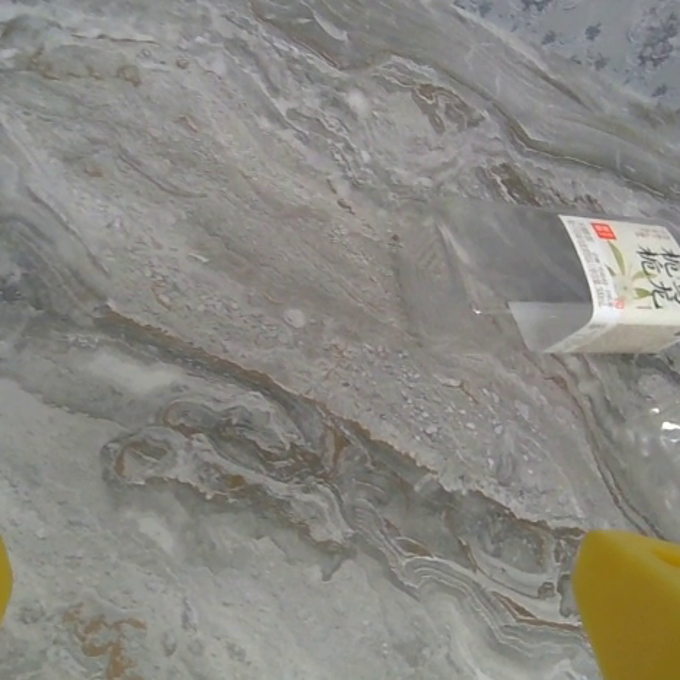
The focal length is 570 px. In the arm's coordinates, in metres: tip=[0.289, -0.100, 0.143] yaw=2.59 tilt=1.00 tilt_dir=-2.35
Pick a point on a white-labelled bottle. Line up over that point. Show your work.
White-labelled bottle: at (603, 283)
Spot straight below the gripper: (172, 619)
Offset right in the image ≈ 0.184 m
Offset up in the image ≈ 0.147 m
Image right, in the arm's axes = (cos(yaw), sin(yaw)) = (cos(2.59), sin(2.59)) = (-0.852, 0.524)
Image up, in the arm's axes = (-sin(yaw), cos(yaw)) = (-0.524, -0.852)
Move = offset right × image right + offset up × image up = 0.184 × (-0.852, 0.524) + 0.147 × (-0.524, -0.852) = (-0.234, -0.029) m
Goal = tip + move = (0.289, -0.100) + (-0.234, -0.029) = (0.055, -0.129) m
Distance to move = √((-0.234)² + (-0.029)²) = 0.236 m
Lined up before the move (within 0.02 m)? 0.236 ≥ 0.02, so no
